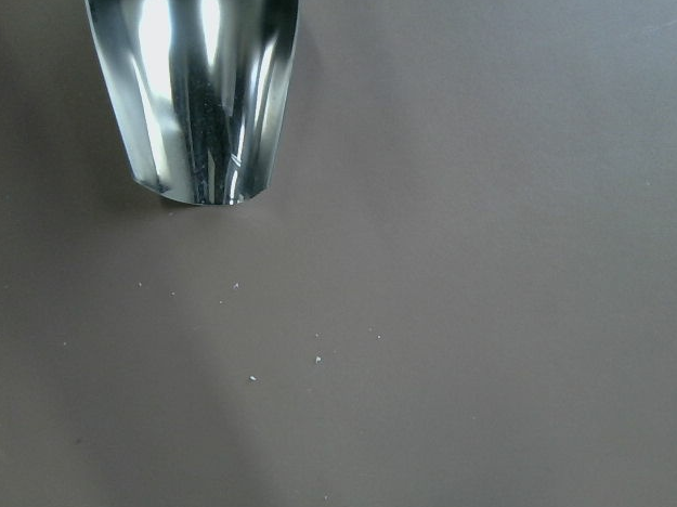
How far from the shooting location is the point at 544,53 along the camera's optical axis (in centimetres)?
28.0

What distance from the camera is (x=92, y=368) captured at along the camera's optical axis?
284mm

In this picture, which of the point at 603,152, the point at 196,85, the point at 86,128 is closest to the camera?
the point at 196,85

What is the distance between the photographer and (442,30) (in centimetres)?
27.4

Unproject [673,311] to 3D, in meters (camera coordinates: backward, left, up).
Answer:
(-0.306, -0.206, -0.036)

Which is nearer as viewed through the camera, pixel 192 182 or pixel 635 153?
pixel 192 182

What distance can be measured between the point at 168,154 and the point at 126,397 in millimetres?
141

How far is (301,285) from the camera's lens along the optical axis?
0.942 feet

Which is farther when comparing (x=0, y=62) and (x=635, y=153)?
(x=635, y=153)

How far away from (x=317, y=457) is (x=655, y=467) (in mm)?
217

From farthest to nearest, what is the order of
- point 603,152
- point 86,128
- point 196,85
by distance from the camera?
point 603,152
point 86,128
point 196,85

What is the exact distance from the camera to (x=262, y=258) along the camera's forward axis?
28.3 cm

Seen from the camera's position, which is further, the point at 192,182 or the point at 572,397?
the point at 572,397

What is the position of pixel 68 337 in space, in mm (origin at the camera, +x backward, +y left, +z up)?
(-281, 151, -47)

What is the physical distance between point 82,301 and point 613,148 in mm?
315

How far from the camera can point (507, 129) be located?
284mm

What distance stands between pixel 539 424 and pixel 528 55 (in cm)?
21.9

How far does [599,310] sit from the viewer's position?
0.990 feet

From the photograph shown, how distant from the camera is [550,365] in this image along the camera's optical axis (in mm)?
304

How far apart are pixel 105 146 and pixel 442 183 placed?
186 millimetres

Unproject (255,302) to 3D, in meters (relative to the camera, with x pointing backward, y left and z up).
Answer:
(-0.286, 0.048, -0.028)

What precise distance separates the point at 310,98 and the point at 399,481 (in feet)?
0.765

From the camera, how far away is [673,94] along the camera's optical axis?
289 mm
